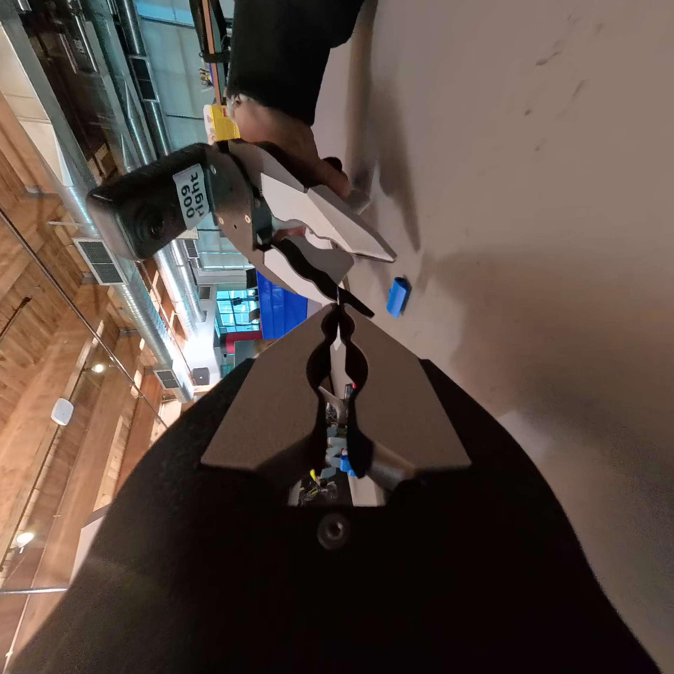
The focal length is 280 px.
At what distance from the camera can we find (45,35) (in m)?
3.18

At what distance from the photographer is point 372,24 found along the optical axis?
204 mm

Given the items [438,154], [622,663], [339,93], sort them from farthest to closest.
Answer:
[339,93] > [438,154] > [622,663]

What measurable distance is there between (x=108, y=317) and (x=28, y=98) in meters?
3.10

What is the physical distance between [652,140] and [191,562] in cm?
12.8

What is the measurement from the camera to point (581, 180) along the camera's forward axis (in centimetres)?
8.0

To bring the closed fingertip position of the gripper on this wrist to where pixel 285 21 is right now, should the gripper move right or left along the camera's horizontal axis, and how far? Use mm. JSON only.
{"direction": "left", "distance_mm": 34}

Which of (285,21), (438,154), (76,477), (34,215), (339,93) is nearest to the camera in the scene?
(438,154)

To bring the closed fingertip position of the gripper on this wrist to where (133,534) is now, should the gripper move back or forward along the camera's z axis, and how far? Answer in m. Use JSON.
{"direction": "back", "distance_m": 0.100}

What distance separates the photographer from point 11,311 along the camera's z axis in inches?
117.69

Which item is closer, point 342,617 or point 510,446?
point 342,617

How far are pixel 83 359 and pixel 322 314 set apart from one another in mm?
4689

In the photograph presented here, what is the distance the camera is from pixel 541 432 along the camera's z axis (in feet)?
0.32

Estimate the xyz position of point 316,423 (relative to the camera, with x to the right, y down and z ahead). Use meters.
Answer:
(-0.006, 0.023, 0.075)

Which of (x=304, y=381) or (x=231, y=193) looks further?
(x=231, y=193)

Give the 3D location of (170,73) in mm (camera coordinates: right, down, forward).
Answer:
(-2925, -4642, 4976)

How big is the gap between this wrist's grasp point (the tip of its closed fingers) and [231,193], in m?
0.13

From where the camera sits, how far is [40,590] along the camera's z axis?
251.9 cm

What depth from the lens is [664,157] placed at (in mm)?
64

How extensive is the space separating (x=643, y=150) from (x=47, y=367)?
15.594ft

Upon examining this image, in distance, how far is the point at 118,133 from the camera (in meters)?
4.14

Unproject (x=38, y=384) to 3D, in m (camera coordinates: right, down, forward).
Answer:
(-3.337, 0.536, 3.161)

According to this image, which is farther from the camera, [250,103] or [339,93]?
[339,93]

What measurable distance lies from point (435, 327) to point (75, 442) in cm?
529.6

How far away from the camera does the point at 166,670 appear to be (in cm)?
3.6

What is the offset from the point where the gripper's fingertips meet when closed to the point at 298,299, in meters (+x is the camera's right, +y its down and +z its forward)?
(-0.083, -0.066, 0.459)

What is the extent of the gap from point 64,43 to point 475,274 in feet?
19.13
